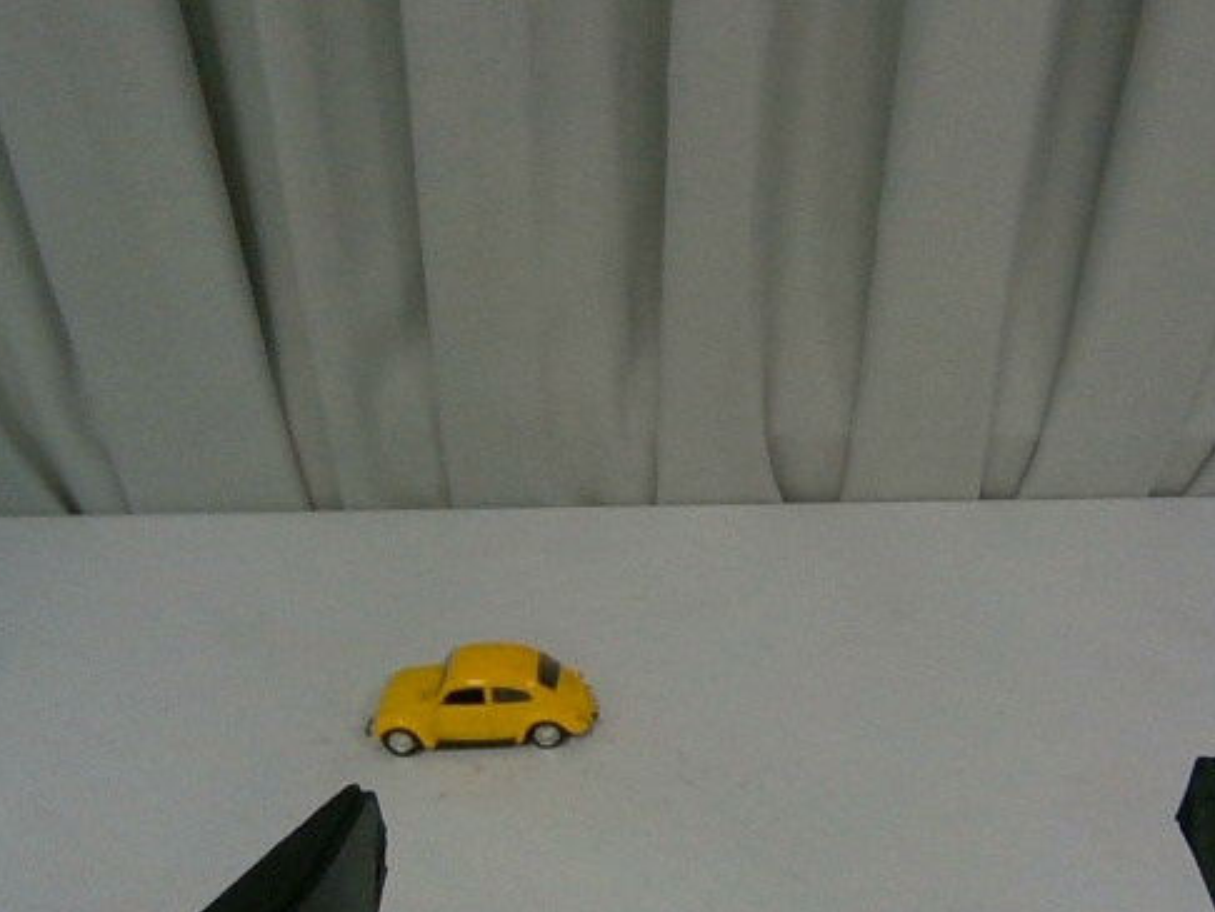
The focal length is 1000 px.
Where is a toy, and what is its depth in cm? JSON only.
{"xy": [496, 693], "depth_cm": 44.0}
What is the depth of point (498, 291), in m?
0.569
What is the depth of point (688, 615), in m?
0.597
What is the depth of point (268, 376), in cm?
60.7
